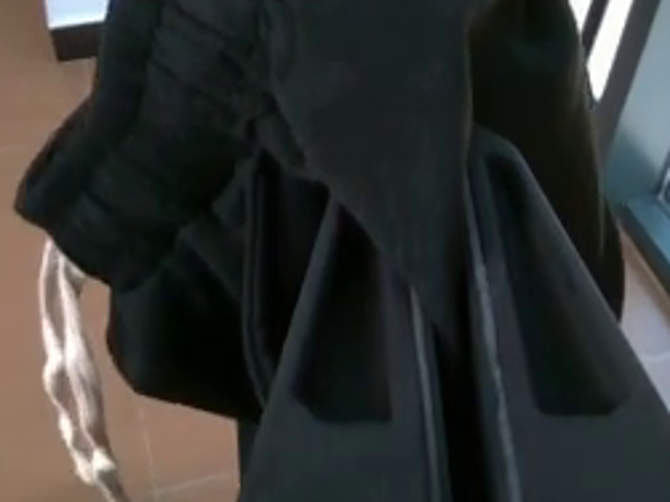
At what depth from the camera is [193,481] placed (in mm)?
1354

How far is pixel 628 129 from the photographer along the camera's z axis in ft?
4.99

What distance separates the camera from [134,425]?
1.41 meters

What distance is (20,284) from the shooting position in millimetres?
1598

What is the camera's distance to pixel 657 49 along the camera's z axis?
139.2 centimetres

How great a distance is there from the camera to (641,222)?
1648mm
